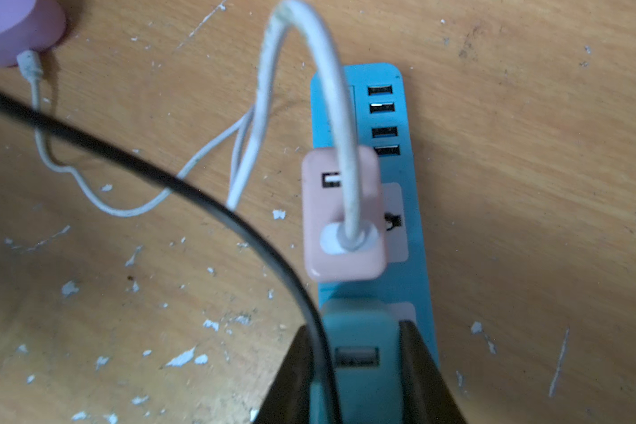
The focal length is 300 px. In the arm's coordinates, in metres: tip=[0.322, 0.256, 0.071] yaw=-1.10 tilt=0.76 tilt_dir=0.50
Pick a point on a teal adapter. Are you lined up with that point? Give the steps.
Teal adapter: pixel (356, 372)
Going straight down, the gripper lands at: (348, 340)
Gap right in the image: about 0.003 m
Gap up in the image: about -0.004 m
Image right, in the arm's axes = (cos(yaw), sin(yaw)) = (cos(-1.10), sin(-1.10)) = (0.454, -0.891)
Image up, in the arm's axes = (-sin(yaw), cos(yaw)) = (0.891, 0.454)
Move = gap right * image right + gap up * image up = 0.003 * (0.454, -0.891) + (-0.004) * (0.891, 0.454) = (-0.002, -0.004) m
Target = tip + move = (0.322, 0.256) + (-0.002, -0.004) = (0.320, 0.252) m
Length of the move = sqrt((-0.002)^2 + (-0.004)^2) = 0.004 m
Lined up (within 0.02 m)? 0.004 < 0.02, so yes
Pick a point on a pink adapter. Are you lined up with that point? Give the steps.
Pink adapter: pixel (330, 201)
Going straight down, the gripper lands at: (348, 340)
Gap right in the image: about -0.005 m
Gap up in the image: about 0.038 m
Image right, in the arm's axes = (cos(yaw), sin(yaw)) = (cos(-1.10), sin(-1.10)) = (0.454, -0.891)
Image up, in the arm's axes = (-sin(yaw), cos(yaw)) = (0.891, 0.454)
Move = gap right * image right + gap up * image up = -0.005 * (0.454, -0.891) + 0.038 * (0.891, 0.454) = (0.032, 0.022) m
Target = tip + move = (0.322, 0.256) + (0.032, 0.022) = (0.354, 0.278) m
Length of the move = sqrt(0.032^2 + 0.022^2) = 0.039 m
Lined up (within 0.02 m)? 0.039 >= 0.02, so no
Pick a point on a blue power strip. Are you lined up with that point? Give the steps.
Blue power strip: pixel (405, 164)
Going straight down, the gripper lands at: (348, 340)
Gap right in the image: about 0.025 m
Gap up in the image: about 0.065 m
Image right, in the arm's axes = (cos(yaw), sin(yaw)) = (cos(-1.10), sin(-1.10)) = (0.454, -0.891)
Image up, in the arm's axes = (-sin(yaw), cos(yaw)) = (0.891, 0.454)
Move = gap right * image right + gap up * image up = 0.025 * (0.454, -0.891) + 0.065 * (0.891, 0.454) = (0.069, 0.007) m
Target = tip + move = (0.322, 0.256) + (0.069, 0.007) = (0.391, 0.263) m
Length of the move = sqrt(0.069^2 + 0.007^2) = 0.069 m
Lined up (within 0.02 m)? 0.069 >= 0.02, so no
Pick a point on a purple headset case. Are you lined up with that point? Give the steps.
Purple headset case: pixel (2, 20)
Going straight down, the gripper lands at: (348, 340)
Gap right in the image: about -0.211 m
Gap up in the image: about 0.150 m
Image right, in the arm's axes = (cos(yaw), sin(yaw)) = (cos(-1.10), sin(-1.10)) = (0.454, -0.891)
Image up, in the arm's axes = (-sin(yaw), cos(yaw)) = (0.891, 0.454)
Move = gap right * image right + gap up * image up = -0.211 * (0.454, -0.891) + 0.150 * (0.891, 0.454) = (0.038, 0.256) m
Target = tip + move = (0.322, 0.256) + (0.038, 0.256) = (0.360, 0.512) m
Length of the move = sqrt(0.038^2 + 0.256^2) = 0.259 m
Lined up (within 0.02 m)? 0.259 >= 0.02, so no
